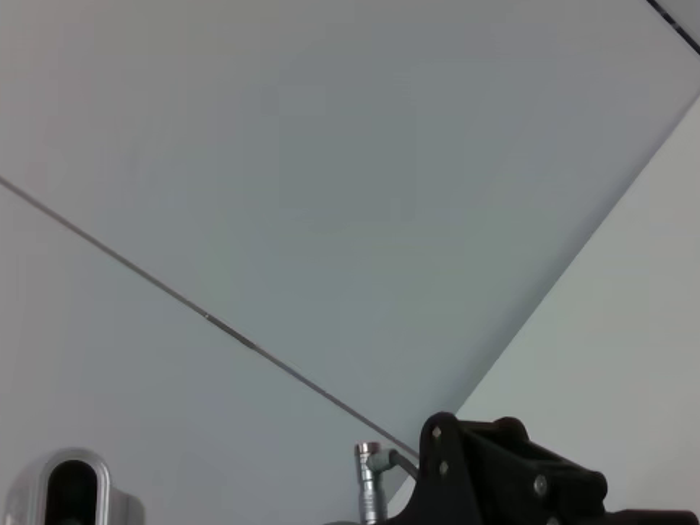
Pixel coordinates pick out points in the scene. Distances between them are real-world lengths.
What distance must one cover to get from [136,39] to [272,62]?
93 mm

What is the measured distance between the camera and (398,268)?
27.18 inches

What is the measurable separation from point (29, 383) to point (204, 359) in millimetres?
123

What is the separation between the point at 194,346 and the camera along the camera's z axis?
0.663m

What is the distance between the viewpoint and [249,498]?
2.292 ft

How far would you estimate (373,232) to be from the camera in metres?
0.679

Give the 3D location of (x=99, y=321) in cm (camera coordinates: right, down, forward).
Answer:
(-18.1, 4.3, 64.2)

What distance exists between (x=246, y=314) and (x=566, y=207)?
0.896ft

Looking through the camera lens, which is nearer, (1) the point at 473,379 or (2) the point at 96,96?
(2) the point at 96,96

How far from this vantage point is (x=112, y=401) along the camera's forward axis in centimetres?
65.6

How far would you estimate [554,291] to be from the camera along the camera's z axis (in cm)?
69.9

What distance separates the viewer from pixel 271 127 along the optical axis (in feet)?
2.109

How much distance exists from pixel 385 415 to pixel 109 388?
217 mm

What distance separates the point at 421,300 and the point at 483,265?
0.192ft

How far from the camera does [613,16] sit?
686mm

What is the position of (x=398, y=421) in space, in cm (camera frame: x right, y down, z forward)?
(4.0, 13.1, 71.7)

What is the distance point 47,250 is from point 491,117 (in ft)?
1.124

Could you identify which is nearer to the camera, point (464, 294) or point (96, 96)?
point (96, 96)

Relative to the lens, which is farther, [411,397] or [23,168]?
[411,397]

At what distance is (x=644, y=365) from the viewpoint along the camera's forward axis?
55.5 centimetres

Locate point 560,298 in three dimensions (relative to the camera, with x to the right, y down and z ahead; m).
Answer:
(0.166, 0.028, 0.684)
